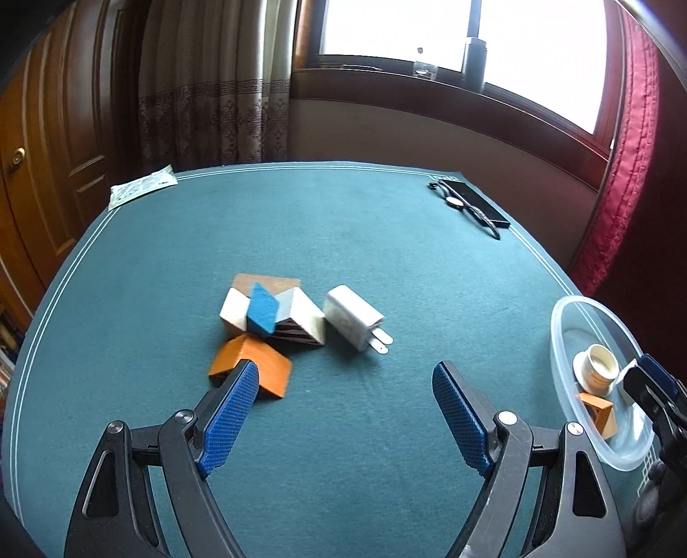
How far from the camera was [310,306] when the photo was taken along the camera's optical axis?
7.93 inches

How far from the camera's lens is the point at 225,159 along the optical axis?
759mm

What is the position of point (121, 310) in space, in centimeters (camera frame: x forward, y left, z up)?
(19.1, 21.8, -1.9)

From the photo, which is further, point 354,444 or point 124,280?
point 124,280

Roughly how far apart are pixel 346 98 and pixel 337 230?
61.1 centimetres

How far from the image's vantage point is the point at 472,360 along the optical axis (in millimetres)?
202

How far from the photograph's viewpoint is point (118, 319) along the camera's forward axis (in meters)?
0.184

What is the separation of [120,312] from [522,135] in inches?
35.58

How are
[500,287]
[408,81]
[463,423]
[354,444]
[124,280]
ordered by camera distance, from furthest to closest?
[408,81] → [500,287] → [124,280] → [354,444] → [463,423]

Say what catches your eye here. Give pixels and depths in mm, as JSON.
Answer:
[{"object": "loose blocks", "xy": [266, 326], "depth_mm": 170}]

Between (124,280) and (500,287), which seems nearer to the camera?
(124,280)

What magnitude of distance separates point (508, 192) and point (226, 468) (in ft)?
2.799

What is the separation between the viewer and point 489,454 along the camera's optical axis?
0.058m

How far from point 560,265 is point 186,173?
106.4 cm

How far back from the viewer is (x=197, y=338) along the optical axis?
0.188 meters

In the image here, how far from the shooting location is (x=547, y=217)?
0.608m

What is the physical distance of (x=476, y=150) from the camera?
0.604 meters

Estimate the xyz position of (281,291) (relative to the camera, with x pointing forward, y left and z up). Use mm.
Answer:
(216, 52, 0)
